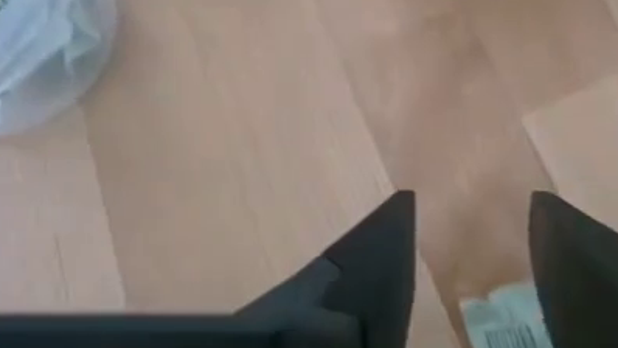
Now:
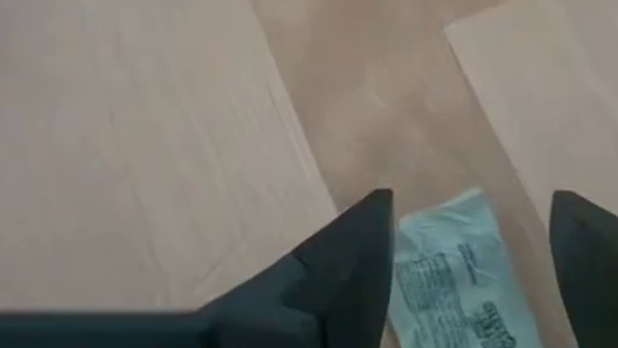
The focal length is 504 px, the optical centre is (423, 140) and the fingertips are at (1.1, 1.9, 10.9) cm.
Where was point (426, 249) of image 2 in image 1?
[512, 321]
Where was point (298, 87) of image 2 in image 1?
[396, 172]
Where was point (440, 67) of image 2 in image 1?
[518, 153]
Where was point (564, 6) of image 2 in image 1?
out of view
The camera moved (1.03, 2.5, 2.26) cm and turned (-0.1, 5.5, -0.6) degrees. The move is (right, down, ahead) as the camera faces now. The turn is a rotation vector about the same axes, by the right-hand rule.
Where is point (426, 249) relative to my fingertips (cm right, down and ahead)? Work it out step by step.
Match in image 1: (512, 321)
Lens distortion: small
With the camera's turn undone = (512, 321) rotated by (0.1, -5.5, 0.6) degrees = (461, 319)
Shift in y = 319 − 249 = 70 px
Pixels from centre = 319 − 140 = 179 px
Depth = (focal length × move down − pixels from centre × move ahead) / shift = (504 × 2.5 − 179 × 2.26) / 70 = (1260 − 404.54) / 70 = 855.46 / 70 = 12.2 cm
Right of the camera = (x − centre x) × depth / focal length = (426 − 423) × 12.2 / 504 = 0.1 cm
Down from the camera = (y − centre y) × depth / focal length = (249 − 140) × 12.2 / 504 = 2.6 cm
Offset = (right, down, depth) − fingertips = (0.1, 2.6, 12.2) − (1.1, 1.9, 10.9) = (-1.0, 0.7, 1.3) cm
Between the fingers? maybe
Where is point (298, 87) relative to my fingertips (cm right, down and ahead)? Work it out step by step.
Match in image 1: (396, 172)
Lens distortion: small
With the camera's turn undone = (396, 172) rotated by (0.1, -5.5, 0.6) degrees = (347, 171)
Shift in y = 171 − 87 = 84 px
Pixels from centre = 171 − 140 = 31 px
Depth = (focal length × move down − pixels from centre × move ahead) / shift = (504 × 2.5 − 31 × 2.26) / 84 = (1260 − 70.06) / 84 = 1189.94 / 84 = 14.2 cm
Right of the camera = (x − centre x) × depth / focal length = (298 − 423) × 14.2 / 504 = -3.5 cm
Down from the camera = (y − centre y) × depth / focal length = (87 − 140) × 14.2 / 504 = -1.5 cm
Offset = (right, down, depth) − fingertips = (-3.5, -1.5, 14.2) − (1.1, 1.9, 10.9) = (-4.6, -3.4, 3.3) cm
Between the fingers? no
